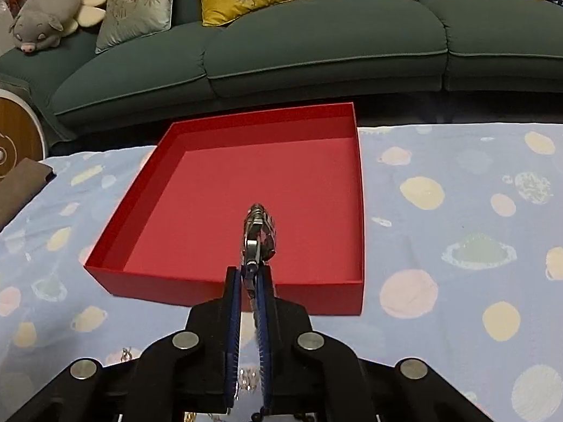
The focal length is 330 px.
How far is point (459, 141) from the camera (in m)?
0.341
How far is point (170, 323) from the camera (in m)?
0.269
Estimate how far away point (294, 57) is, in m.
0.851
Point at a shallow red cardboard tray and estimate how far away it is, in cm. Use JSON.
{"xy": [167, 246], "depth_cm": 33.8}
